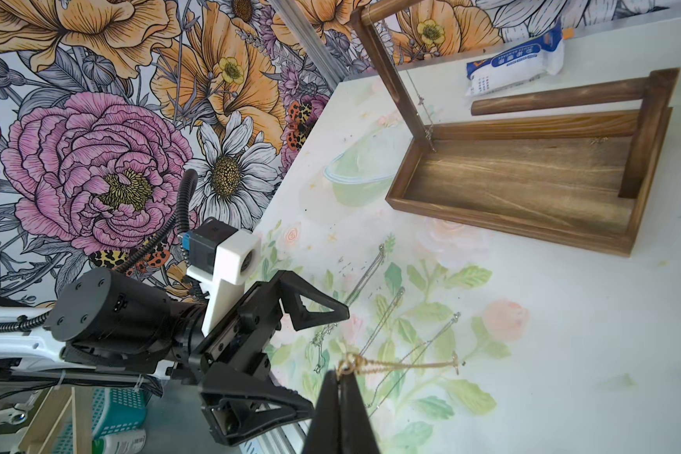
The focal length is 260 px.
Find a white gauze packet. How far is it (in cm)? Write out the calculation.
Pixel: (533, 59)
Edges: (508, 49), (523, 83)
Apparent span = sqrt((523 - 508)**2 + (83 - 49)**2) = 37 px
Real span ~ 5.8 cm
Depth = focal length * real span / apparent span = 260 * 5.8 / 37 = 40.8 cm
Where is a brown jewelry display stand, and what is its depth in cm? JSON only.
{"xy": [552, 178], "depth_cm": 35.0}
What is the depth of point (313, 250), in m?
0.58
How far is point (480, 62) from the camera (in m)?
0.47
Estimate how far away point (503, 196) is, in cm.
37.9
